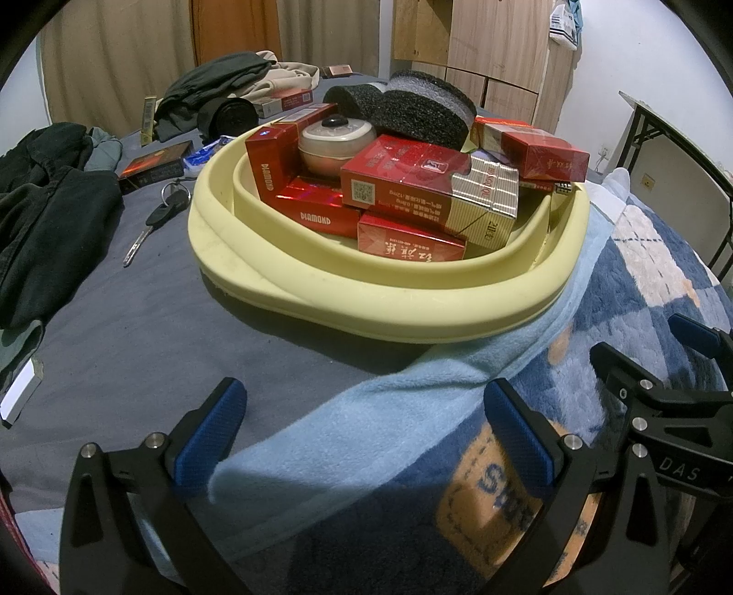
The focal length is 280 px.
> Is pixel [364, 115] farther from the camera than pixel [429, 536], or is it the other way around? Tell me briefly.
Looks like pixel [364, 115].
> distance from camera to pixel [323, 74]? [inches] Tell me briefly.
Estimated at 17.8 inches.
> Need depth of pixel [422, 90] from the camera. [inches] Tell me briefly.
It's roughly 5.4 inches from the lens.
> Quick check: how far is pixel [599, 390] from pixel [364, 115]? [inches] Tell me briefly.
8.3 inches or so.
